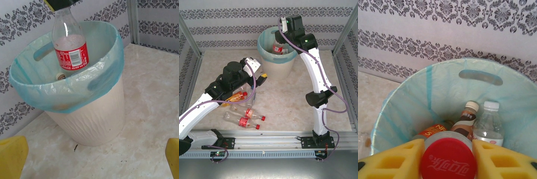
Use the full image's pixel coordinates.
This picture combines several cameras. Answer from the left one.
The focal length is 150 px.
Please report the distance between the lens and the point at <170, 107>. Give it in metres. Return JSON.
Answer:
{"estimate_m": 0.480}
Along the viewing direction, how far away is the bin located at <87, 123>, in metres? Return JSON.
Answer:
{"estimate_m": 0.359}
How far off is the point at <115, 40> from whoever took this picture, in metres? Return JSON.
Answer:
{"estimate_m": 0.287}
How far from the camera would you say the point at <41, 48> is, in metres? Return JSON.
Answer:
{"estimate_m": 0.443}
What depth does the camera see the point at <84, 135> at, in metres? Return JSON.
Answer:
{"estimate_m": 0.407}
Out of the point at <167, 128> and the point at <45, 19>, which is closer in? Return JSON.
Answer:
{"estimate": "point at <167, 128>"}
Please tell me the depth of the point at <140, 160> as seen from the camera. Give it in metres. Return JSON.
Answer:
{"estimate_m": 0.397}
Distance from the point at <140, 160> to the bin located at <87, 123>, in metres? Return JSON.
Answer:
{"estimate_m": 0.189}
